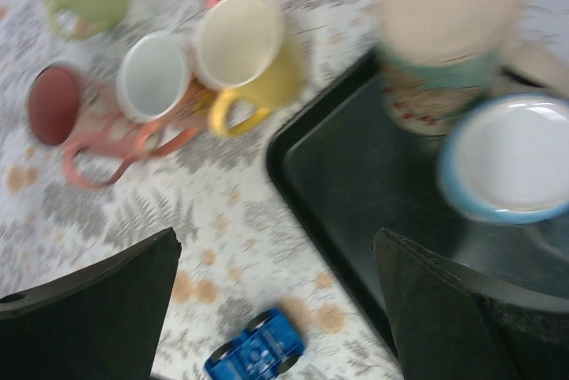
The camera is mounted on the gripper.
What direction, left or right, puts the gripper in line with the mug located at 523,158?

right

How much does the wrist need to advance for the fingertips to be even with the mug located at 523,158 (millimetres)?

66 millimetres

